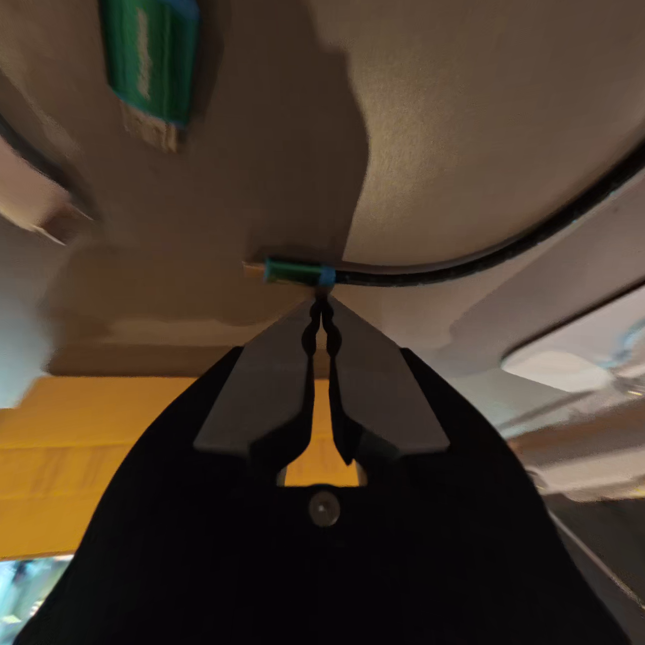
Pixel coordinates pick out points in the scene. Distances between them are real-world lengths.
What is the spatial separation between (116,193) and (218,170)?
40mm

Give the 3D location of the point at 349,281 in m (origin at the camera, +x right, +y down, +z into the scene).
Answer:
(0.013, -0.020, 0.135)

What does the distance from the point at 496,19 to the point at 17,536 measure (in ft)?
0.903

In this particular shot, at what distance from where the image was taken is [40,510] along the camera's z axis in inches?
5.49

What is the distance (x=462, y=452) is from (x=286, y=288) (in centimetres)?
11.0

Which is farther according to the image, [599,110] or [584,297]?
[584,297]

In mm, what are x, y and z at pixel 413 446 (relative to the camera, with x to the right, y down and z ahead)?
(22, 30, 65)

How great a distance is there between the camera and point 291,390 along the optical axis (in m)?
0.079

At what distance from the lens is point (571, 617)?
0.127 feet

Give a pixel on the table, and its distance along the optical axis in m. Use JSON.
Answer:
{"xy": [454, 139], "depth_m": 0.096}

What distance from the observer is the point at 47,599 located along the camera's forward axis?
0.043 meters

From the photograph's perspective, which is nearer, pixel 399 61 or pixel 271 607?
pixel 271 607

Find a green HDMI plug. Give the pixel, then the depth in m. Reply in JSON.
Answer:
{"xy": [296, 274], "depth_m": 0.123}

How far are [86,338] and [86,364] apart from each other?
0.117 ft

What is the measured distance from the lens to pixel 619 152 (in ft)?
0.340

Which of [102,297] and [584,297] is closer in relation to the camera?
[102,297]

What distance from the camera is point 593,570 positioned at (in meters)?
0.153

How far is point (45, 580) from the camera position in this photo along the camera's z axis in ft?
13.030

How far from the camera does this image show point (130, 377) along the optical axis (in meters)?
0.202
